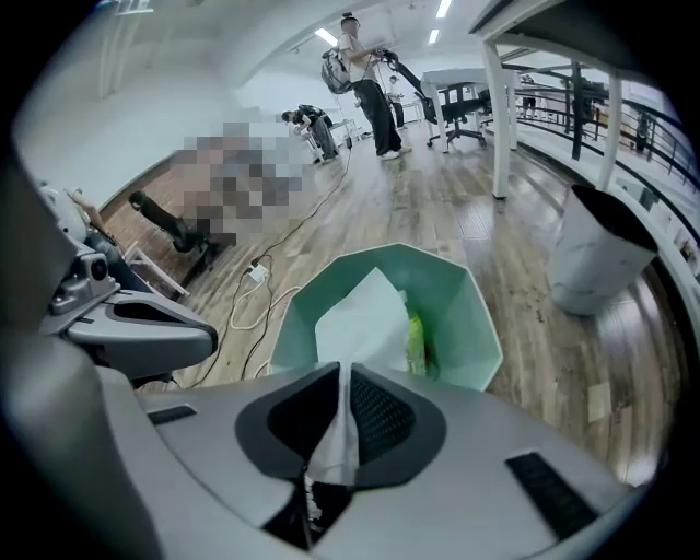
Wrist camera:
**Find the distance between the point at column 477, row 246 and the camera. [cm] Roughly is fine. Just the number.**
47

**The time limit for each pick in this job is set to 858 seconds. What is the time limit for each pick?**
The time limit for each pick is 858 seconds.

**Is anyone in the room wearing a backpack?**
Yes, a standing person in the background is wearing one.

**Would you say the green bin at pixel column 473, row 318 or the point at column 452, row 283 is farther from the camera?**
point at column 452, row 283

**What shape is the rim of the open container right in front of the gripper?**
Its rim is a polygon with several straight sides and angled corners.

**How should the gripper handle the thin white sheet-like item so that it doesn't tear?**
Pinch it gently and lift it slowly without tugging.

